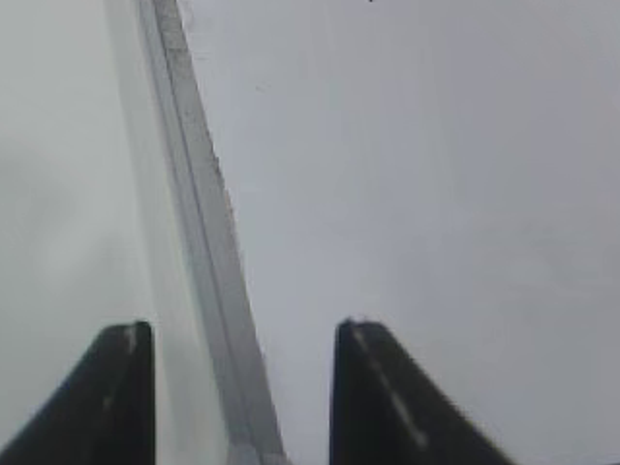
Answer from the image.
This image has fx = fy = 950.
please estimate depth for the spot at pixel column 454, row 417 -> Roughly 10 cm
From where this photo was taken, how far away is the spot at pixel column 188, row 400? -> Roughly 34 cm
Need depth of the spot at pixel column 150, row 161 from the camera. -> Roughly 39 cm
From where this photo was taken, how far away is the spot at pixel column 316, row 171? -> Roughly 39 cm
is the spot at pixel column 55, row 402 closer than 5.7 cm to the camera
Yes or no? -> No
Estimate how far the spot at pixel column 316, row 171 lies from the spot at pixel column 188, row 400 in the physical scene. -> Roughly 11 cm
